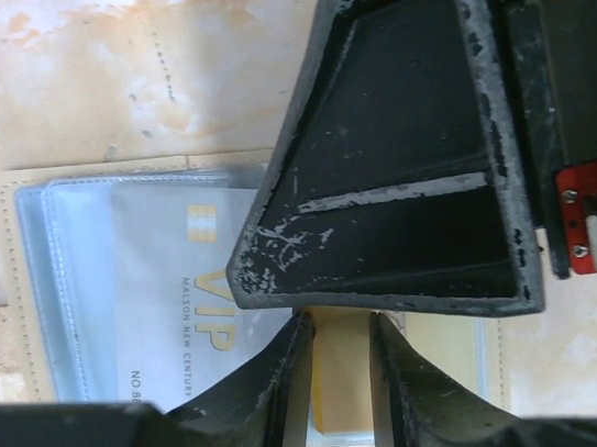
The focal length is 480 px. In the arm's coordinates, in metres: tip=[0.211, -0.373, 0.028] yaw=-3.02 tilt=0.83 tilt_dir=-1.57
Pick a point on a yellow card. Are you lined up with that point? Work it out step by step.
Yellow card: at (342, 373)
Going straight down, the gripper lands at: (333, 318)
Error right in the image ~ 0.002 m
Error up in the image ~ -0.016 m
Image right, in the arm's axes = (cos(yaw), sin(yaw)) = (cos(-3.02), sin(-3.02)) = (-0.993, -0.121)
Image up, in the arm's axes = (-sin(yaw), cos(yaw)) = (0.121, -0.993)
Move = error right * image right + error up * image up = 0.002 * (-0.993, -0.121) + (-0.016) * (0.121, -0.993) = (-0.004, 0.016) m
Target = tip + move = (0.211, -0.373) + (-0.004, 0.016) = (0.207, -0.357) m
Length of the move = sqrt((-0.004)**2 + 0.016**2) = 0.016 m
Lined up (within 0.02 m)? 0.016 < 0.02, so yes
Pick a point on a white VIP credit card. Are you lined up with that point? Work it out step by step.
White VIP credit card: at (162, 286)
Going straight down, the gripper lands at: (333, 318)
Error right in the image ~ -0.054 m
Error up in the image ~ 0.013 m
Image right, in the arm's axes = (cos(yaw), sin(yaw)) = (cos(-3.02), sin(-3.02)) = (-0.993, -0.121)
Image up, in the arm's axes = (-sin(yaw), cos(yaw)) = (0.121, -0.993)
Move = error right * image right + error up * image up = -0.054 * (-0.993, -0.121) + 0.013 * (0.121, -0.993) = (0.055, -0.006) m
Target = tip + move = (0.211, -0.373) + (0.055, -0.006) = (0.266, -0.379) m
Length of the move = sqrt(0.055**2 + (-0.006)**2) = 0.055 m
Lined up (within 0.02 m)? 0.055 >= 0.02, so no
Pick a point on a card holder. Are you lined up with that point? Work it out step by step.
Card holder: at (64, 275)
Going straight down, the gripper lands at: (333, 318)
Error right in the image ~ -0.082 m
Error up in the image ~ 0.016 m
Image right, in the arm's axes = (cos(yaw), sin(yaw)) = (cos(-3.02), sin(-3.02)) = (-0.993, -0.121)
Image up, in the arm's axes = (-sin(yaw), cos(yaw)) = (0.121, -0.993)
Move = error right * image right + error up * image up = -0.082 * (-0.993, -0.121) + 0.016 * (0.121, -0.993) = (0.083, -0.006) m
Target = tip + move = (0.211, -0.373) + (0.083, -0.006) = (0.294, -0.379) m
Length of the move = sqrt(0.083**2 + (-0.006)**2) = 0.083 m
Lined up (within 0.02 m)? 0.083 >= 0.02, so no
